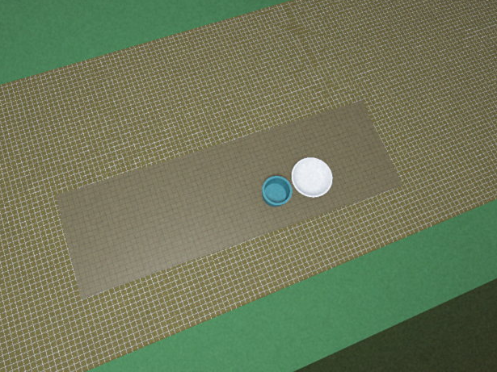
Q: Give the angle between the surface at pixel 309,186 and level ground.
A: approximately 2°
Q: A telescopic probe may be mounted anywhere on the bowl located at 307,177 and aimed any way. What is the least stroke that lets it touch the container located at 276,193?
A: approximately 0.012 m
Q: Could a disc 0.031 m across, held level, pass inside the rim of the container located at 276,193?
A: yep
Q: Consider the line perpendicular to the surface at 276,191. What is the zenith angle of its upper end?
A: approximately 0°
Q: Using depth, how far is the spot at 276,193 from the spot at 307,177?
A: approximately 0.073 m
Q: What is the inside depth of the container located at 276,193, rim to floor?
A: approximately 0.029 m
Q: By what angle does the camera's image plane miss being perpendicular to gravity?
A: approximately 16°
